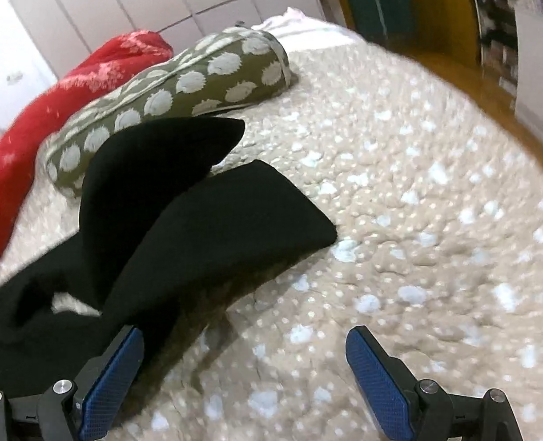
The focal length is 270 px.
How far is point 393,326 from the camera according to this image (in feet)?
0.40

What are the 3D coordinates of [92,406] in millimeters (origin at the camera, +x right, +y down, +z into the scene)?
(-51, 53, 52)

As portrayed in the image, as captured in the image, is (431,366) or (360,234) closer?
(431,366)

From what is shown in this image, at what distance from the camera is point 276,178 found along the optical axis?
197 mm

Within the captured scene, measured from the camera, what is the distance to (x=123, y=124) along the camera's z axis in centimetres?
31.9

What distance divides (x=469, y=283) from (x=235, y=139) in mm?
207

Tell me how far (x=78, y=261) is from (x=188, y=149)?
0.14 metres

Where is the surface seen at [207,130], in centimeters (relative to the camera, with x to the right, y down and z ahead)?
(-5.0, -7.3, 20.9)

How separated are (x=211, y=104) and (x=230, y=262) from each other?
0.28m

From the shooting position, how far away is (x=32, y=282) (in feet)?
0.64

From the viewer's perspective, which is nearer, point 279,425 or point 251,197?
point 279,425

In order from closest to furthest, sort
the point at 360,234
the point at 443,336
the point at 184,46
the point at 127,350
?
the point at 127,350 < the point at 443,336 < the point at 360,234 < the point at 184,46

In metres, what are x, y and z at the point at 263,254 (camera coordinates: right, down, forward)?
(-0.004, 0.019, 0.149)

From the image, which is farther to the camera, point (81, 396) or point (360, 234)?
point (360, 234)

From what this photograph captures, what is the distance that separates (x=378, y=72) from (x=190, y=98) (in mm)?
266

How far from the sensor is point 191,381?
0.427 feet

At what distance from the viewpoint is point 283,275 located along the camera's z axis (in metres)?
0.16

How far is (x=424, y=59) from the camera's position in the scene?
1803mm

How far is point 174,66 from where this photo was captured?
391 millimetres

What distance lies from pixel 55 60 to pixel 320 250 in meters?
2.67

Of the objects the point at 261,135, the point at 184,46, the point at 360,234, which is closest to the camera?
the point at 360,234

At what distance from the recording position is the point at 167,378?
0.14 metres

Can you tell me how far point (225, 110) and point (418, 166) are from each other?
0.28 metres
